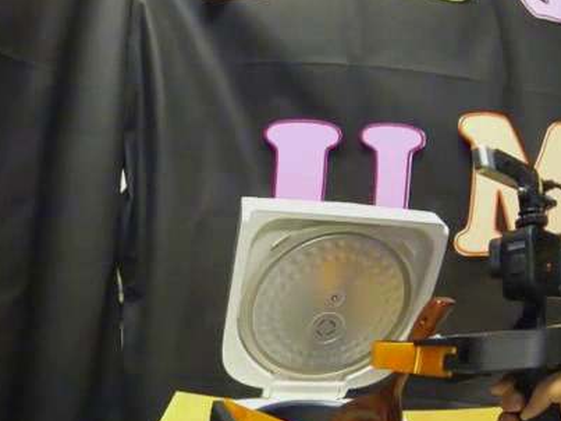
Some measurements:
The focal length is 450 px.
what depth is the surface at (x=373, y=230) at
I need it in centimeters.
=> About 48.7cm.
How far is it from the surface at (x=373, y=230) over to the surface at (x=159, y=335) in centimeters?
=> 59.2cm
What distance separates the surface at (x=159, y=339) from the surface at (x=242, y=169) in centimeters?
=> approx 45.1cm
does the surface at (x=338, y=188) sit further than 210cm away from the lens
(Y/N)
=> N
